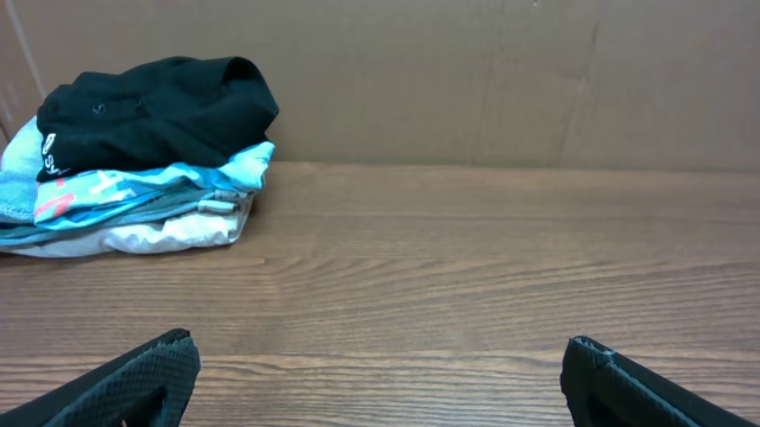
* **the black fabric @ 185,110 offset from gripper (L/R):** 8.0 inches left
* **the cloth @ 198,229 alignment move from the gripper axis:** 7.3 inches left, then 4.4 inches down
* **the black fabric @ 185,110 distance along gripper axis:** 13.1 inches
